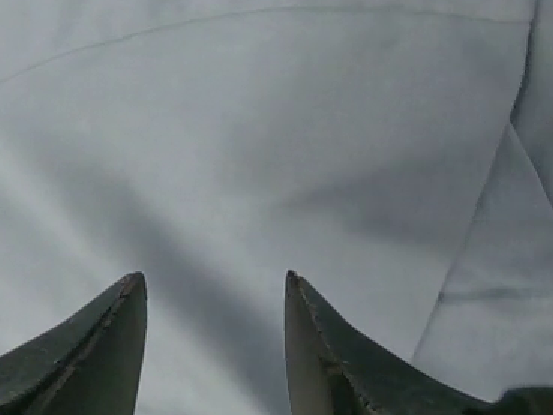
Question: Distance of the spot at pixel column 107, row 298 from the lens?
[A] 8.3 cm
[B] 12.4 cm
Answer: [B]

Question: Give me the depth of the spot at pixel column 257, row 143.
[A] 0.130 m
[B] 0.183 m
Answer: [B]

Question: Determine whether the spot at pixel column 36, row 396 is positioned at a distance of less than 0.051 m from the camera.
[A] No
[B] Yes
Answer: [A]

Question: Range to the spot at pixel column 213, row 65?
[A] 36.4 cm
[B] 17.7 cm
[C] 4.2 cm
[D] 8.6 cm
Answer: [B]

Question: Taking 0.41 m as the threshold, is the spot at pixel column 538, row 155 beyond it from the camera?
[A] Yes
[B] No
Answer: [B]

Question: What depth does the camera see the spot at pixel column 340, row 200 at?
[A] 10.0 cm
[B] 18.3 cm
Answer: [B]

